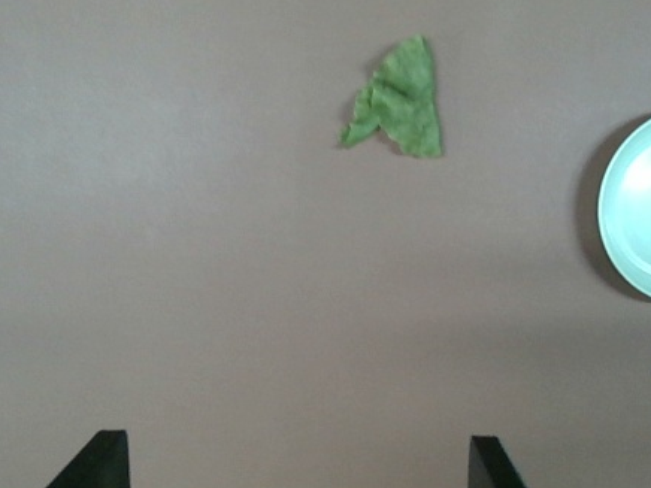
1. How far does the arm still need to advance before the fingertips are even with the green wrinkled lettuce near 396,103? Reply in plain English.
The axial distance from the jaws to the green wrinkled lettuce near 396,103 is 411 millimeters.
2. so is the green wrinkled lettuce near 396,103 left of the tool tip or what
no
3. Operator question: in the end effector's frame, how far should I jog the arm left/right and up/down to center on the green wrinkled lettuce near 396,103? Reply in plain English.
In the gripper frame, pointing the fingers straight at the green wrinkled lettuce near 396,103 calls for a shift of 68 millimeters to the right and 164 millimeters up.
